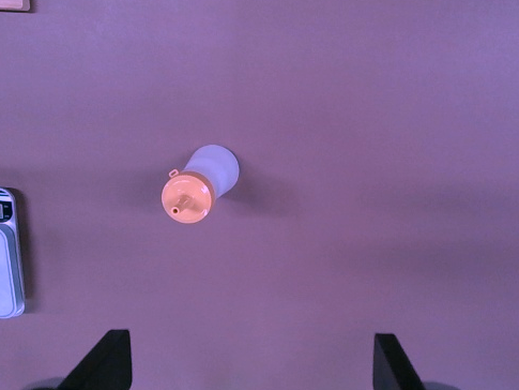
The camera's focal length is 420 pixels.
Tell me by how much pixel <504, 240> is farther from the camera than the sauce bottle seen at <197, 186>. 5.9 in
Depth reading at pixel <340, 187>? 22.9 in
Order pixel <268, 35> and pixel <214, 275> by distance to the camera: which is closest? Pixel <268, 35>
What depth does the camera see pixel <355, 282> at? 24.4 in
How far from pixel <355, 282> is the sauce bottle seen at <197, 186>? 12.3 in
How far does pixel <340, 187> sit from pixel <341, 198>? 0.6 in
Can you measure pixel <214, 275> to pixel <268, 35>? 13.9 in
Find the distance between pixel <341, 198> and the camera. 23.1 in
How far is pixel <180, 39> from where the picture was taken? 21.6 in
